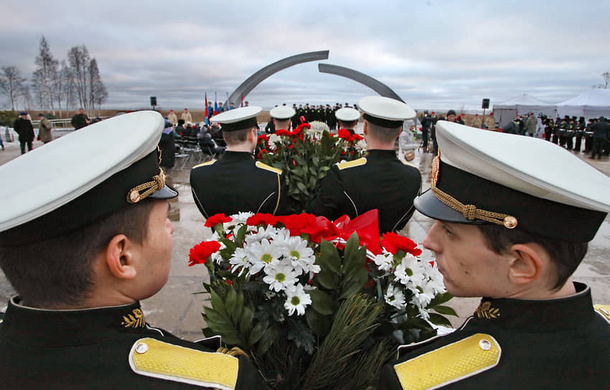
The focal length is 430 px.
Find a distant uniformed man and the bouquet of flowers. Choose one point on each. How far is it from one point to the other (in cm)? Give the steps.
Distant uniformed man: pixel (374, 172), depth ≈ 177.0 cm
Bouquet of flowers: pixel (307, 157), depth ≈ 216.1 cm
Offset in the image plane ≈ 29.0 cm
Depth offset = 216.1 - 177.0 = 39.1 cm
Total distance = sqrt(offset in the image plane^2 + depth offset^2) = sqrt(29.0^2 + 39.1^2) = 48.7 cm
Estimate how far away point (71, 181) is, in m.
0.689
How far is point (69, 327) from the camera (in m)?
0.703
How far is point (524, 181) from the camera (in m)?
0.722
